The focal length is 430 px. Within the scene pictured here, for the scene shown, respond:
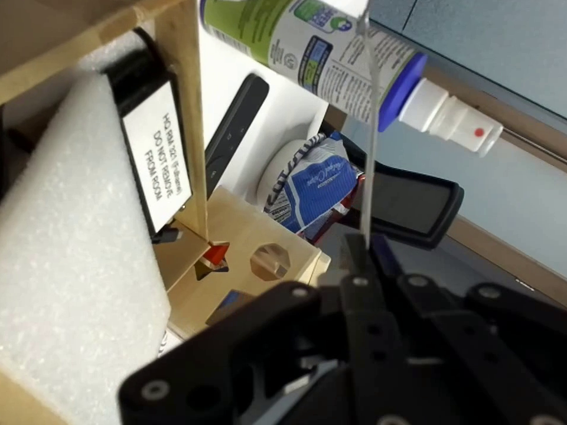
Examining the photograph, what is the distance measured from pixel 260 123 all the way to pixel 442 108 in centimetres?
24.5

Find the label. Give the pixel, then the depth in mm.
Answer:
(159, 159), 256 mm

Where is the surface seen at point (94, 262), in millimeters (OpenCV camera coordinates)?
(-90, 24, 206)

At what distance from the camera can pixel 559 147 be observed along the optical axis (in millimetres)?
2030

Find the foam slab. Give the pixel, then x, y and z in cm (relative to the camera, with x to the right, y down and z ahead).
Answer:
(61, 254), at (-8.9, 1.7, 17.5)

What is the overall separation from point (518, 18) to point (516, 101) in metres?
0.370

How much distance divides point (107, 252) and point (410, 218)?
1.022 metres

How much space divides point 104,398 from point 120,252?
0.277 feet

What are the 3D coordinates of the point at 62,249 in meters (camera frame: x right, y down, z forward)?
(-0.089, 0.015, 0.175)

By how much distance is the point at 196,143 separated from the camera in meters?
0.286

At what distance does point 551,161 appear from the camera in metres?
2.077

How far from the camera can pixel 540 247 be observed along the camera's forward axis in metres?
2.373

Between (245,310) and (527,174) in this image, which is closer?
(245,310)

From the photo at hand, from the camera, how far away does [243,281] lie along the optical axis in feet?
1.355

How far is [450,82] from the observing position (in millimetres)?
2162

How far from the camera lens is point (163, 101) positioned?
9.31 inches

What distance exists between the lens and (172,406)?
3.23 inches

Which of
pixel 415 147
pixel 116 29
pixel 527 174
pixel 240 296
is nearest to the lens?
pixel 116 29

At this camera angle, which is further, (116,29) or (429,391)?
(116,29)
